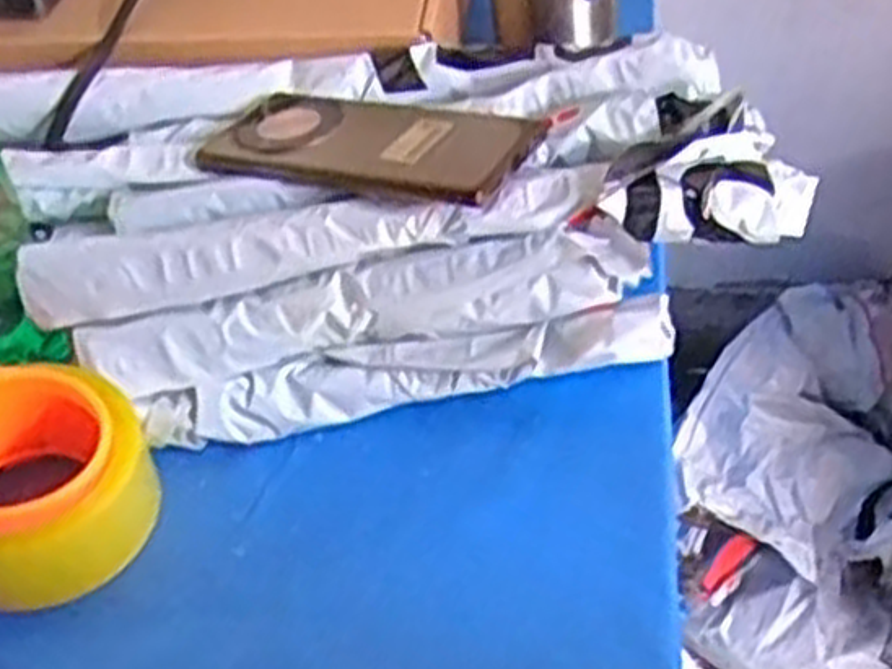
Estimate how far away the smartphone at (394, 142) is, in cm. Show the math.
Edges: (209, 136), (523, 162)
Physical size parallel to the image plane ≈ 15.7 cm
Size in the image = √((523 − 209)² + (162 − 136)²) = 315 px
Focal length ≈ 1220 px
Distance = focal length × physical size / size in the image = 1220 × 15.7 / 315 = 60.8 cm
